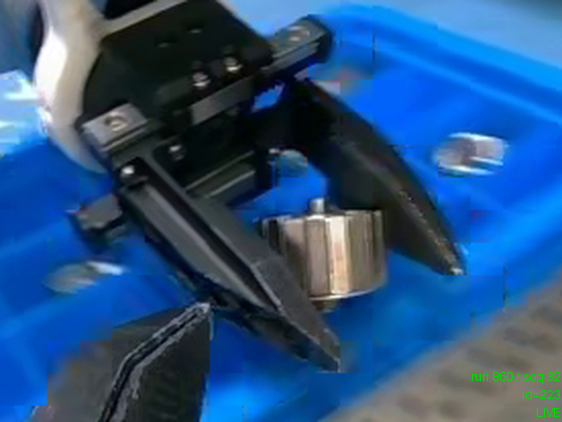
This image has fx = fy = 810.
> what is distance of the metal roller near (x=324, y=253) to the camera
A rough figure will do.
21 centimeters
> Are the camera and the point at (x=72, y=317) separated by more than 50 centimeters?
No
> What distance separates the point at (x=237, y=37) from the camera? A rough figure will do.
23 centimeters
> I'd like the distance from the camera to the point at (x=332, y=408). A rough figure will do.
23 centimeters
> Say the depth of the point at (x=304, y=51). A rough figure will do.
24 centimeters
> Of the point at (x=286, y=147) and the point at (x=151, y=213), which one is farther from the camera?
The point at (x=286, y=147)
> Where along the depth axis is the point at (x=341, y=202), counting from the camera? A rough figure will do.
24 centimeters
